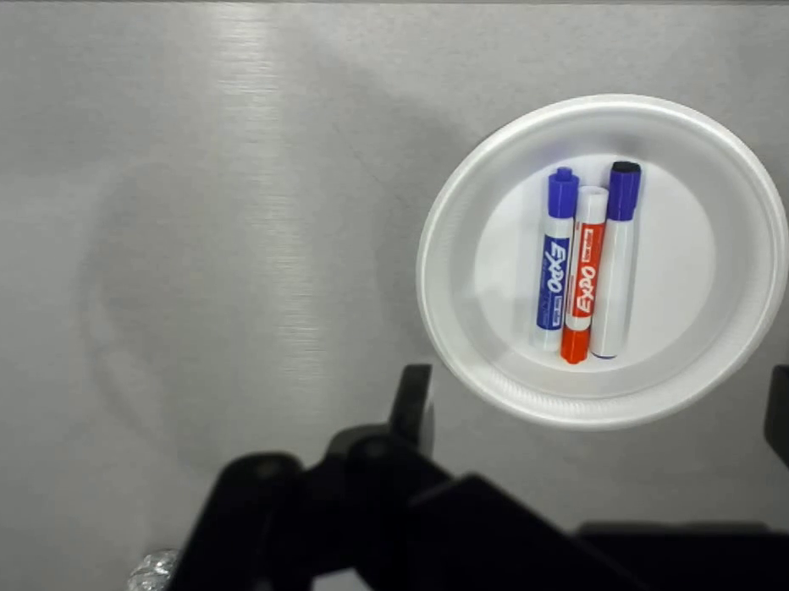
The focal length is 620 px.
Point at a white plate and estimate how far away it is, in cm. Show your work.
Position in the image: (677, 271)
Edges: (416, 262), (788, 262)
Size in pixels = 788 - 416 = 372 px
True size ~ 22.3 cm
Distance from the camera = focal length * true size / size in pixels = 620 * 22.3 / 372 = 37.2 cm
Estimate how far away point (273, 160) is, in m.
0.376
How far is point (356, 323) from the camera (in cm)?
42.9
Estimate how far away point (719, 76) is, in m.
0.349
